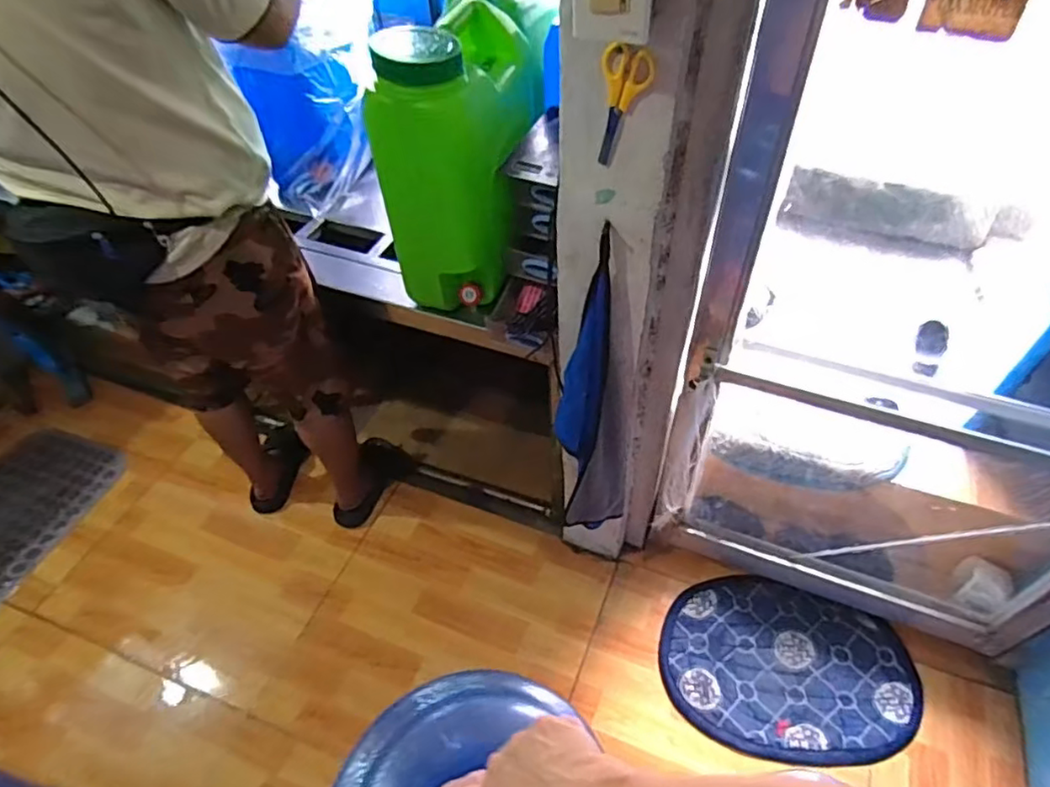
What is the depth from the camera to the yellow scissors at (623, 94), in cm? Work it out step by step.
Opposite edges: (613, 42), (609, 166)
True span parallel to the image plane: about 13.3 cm
Span in the image = sqrt((613 - 609)^2 + (166 - 42)^2) = 124 px
Focal length: about 620 px
Distance from the camera = focal length * true span / span in the image = 620 * 13.3 / 124 = 66.5 cm
